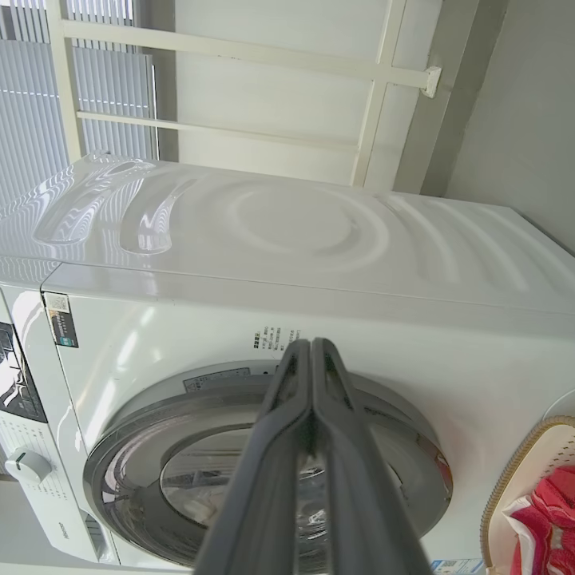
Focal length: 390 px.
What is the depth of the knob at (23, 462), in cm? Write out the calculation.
Real size ~ 5.6 cm
Edge pixels: (13, 452), (42, 479)
Apparent size = sqrt((42 - 13)**2 + (479 - 452)**2) = 40 px
Depth = focal length * real size / apparent size = 390 * 5.6 / 40 = 54.6 cm
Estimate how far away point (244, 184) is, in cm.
73.5
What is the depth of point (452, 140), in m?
1.102
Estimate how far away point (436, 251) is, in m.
0.577
